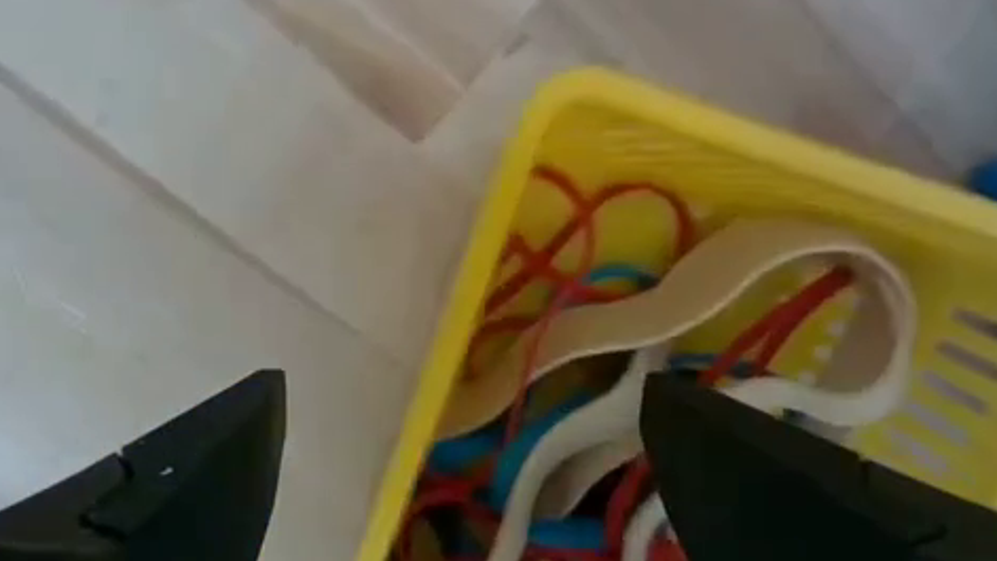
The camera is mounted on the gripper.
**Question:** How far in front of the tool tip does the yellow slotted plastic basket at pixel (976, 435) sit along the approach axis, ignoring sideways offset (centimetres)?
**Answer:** About 1.7 cm along the axis.

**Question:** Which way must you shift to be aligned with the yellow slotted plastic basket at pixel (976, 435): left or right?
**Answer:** The yellow slotted plastic basket at pixel (976, 435)? right.

